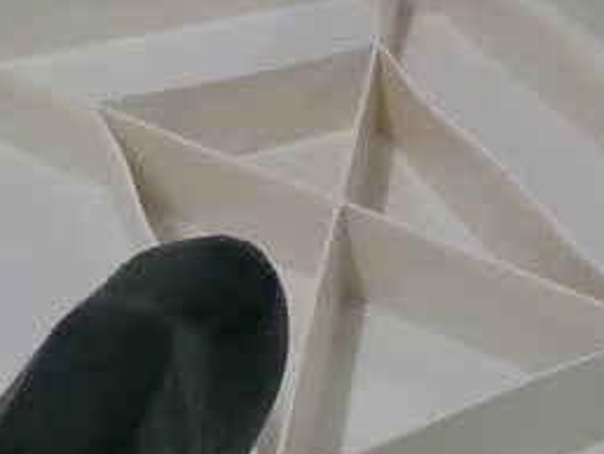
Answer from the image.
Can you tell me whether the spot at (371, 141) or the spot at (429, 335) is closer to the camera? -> the spot at (429, 335)
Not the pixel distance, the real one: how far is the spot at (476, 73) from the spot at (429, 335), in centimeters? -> roughly 15.0 centimeters
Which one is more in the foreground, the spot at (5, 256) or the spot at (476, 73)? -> the spot at (5, 256)
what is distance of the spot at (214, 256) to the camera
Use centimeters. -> roughly 9.6 centimeters
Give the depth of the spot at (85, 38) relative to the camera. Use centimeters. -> roughly 37.9 centimeters
